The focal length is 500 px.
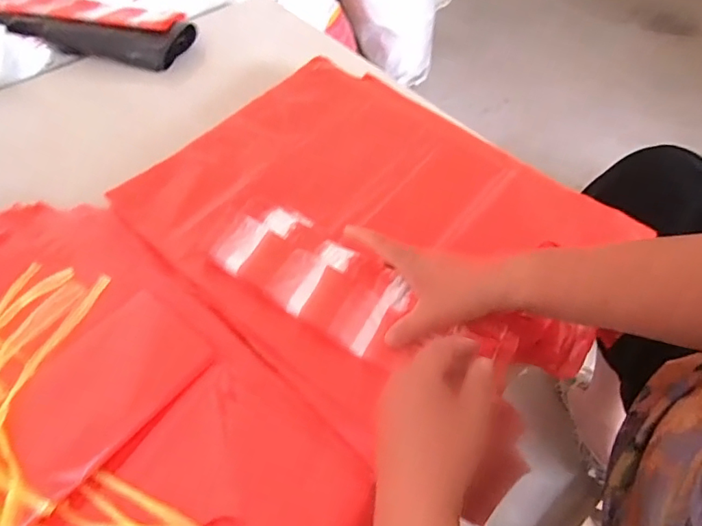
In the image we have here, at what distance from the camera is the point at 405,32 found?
138.2 centimetres

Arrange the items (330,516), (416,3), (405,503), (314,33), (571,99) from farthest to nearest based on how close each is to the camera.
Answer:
(571,99) > (416,3) > (314,33) > (330,516) > (405,503)

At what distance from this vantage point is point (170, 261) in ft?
1.73

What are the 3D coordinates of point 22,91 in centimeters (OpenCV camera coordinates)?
(-49.1, -25.7, 77.5)

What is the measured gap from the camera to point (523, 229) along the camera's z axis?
55.2 centimetres

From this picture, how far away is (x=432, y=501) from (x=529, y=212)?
1.222ft

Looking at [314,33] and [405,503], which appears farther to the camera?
[314,33]

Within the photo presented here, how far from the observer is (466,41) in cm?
170.5

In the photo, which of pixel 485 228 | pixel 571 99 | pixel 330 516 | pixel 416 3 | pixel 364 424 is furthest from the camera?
pixel 571 99

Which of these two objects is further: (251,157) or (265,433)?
(251,157)

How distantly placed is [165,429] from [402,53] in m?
1.27

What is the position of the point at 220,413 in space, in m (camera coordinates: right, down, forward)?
(-0.116, 0.134, 0.448)

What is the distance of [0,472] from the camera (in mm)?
397

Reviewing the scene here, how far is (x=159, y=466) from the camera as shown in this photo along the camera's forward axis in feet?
1.38

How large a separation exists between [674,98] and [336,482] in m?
1.86

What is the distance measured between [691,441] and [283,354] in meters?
0.33

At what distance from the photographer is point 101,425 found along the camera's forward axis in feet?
1.40

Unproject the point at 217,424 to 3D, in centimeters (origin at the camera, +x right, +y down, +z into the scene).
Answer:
(-11.7, 14.2, 44.2)

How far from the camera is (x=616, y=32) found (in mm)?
1767

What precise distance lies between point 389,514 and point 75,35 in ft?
2.75

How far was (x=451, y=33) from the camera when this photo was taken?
5.599 ft

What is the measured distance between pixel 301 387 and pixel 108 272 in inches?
9.61

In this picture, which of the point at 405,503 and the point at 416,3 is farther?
the point at 416,3
